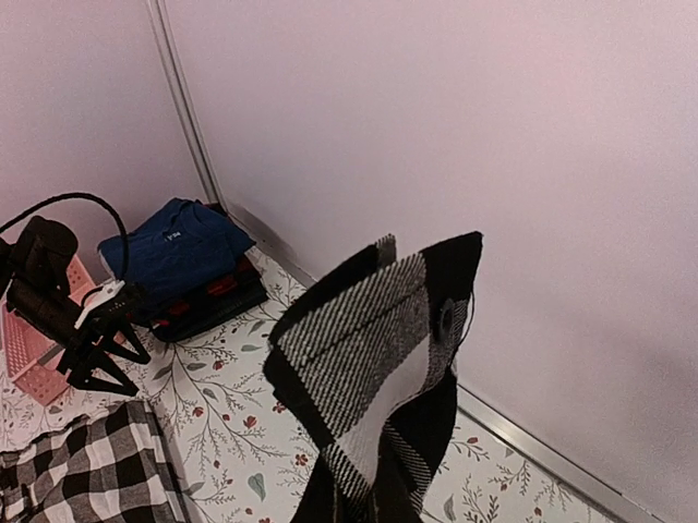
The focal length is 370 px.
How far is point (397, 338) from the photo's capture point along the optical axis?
84mm

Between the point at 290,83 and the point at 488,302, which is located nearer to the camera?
the point at 488,302

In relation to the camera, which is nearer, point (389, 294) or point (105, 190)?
point (389, 294)

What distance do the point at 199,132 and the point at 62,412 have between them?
0.60 meters

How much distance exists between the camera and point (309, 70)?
0.34m

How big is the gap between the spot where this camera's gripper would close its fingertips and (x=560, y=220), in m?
0.19

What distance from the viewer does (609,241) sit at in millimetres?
187

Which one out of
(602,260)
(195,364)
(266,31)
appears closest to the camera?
(602,260)

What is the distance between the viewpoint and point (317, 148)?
396 mm

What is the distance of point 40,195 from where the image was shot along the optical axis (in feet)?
1.82

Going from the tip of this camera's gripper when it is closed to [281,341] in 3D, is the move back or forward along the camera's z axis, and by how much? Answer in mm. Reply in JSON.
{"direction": "back", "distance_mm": 28}

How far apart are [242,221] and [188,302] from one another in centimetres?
29.7

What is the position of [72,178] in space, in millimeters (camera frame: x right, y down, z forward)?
(-561, -164, 593)

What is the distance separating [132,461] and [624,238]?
0.51m

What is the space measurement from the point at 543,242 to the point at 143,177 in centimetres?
76.2

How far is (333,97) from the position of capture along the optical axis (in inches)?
13.01

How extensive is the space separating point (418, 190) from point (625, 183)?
17.1 centimetres

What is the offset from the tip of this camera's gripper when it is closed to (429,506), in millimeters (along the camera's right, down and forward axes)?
(72, 180, 199)

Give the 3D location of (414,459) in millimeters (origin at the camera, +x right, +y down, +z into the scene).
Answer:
(19, 58, 96)

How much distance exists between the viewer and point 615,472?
9.67 inches

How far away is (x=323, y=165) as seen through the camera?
40.4 cm

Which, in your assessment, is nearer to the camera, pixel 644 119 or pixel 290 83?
pixel 644 119

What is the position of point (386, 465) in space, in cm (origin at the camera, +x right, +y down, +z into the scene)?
(0.8, 4.6, 7.4)

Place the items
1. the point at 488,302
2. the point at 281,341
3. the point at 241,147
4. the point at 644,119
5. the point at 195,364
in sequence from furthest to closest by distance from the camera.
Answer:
the point at 241,147, the point at 195,364, the point at 488,302, the point at 644,119, the point at 281,341

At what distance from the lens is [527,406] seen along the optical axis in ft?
1.03

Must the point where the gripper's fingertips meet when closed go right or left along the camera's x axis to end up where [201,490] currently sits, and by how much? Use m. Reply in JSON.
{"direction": "left", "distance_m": 0.163}

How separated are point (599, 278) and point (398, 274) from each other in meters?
0.19
